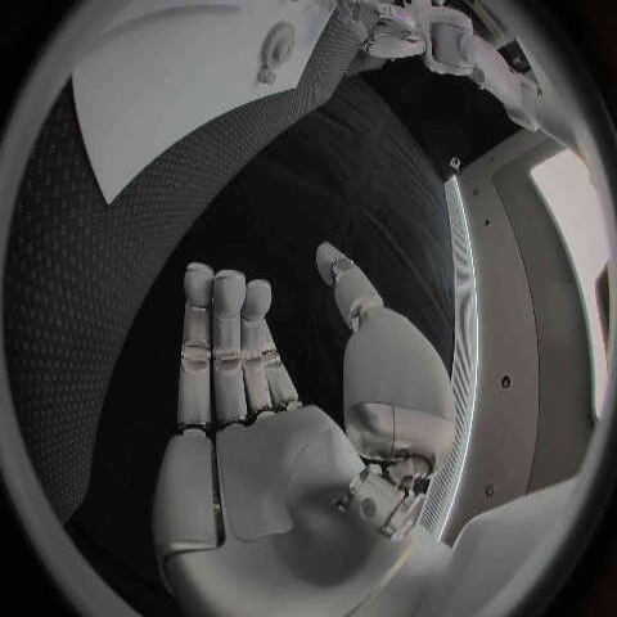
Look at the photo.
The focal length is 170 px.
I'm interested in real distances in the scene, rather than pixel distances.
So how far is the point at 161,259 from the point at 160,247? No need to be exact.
24 millimeters
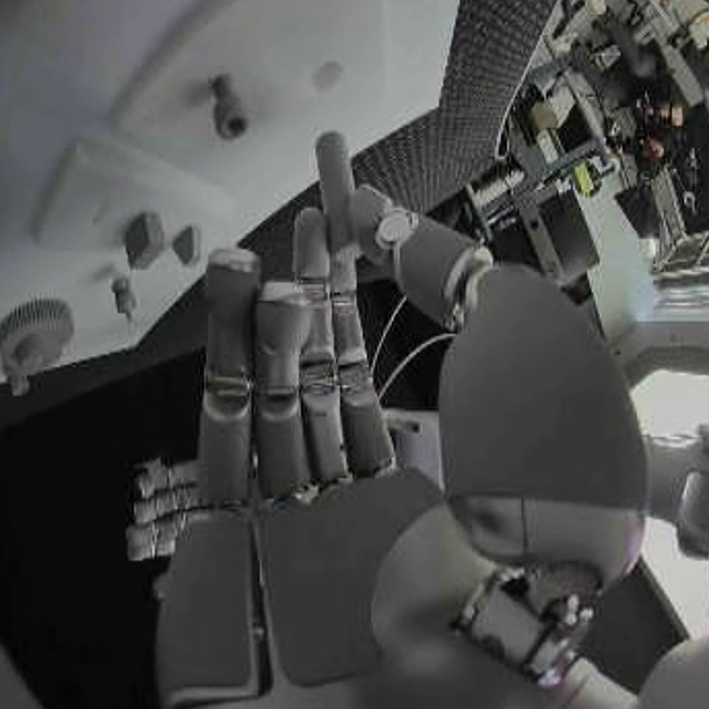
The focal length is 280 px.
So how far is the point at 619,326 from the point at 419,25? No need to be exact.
4697 millimeters
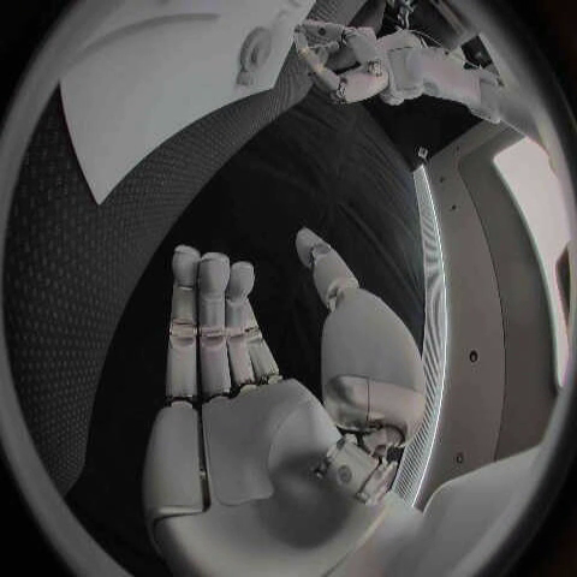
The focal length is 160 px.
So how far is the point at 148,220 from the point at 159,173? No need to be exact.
59 millimeters
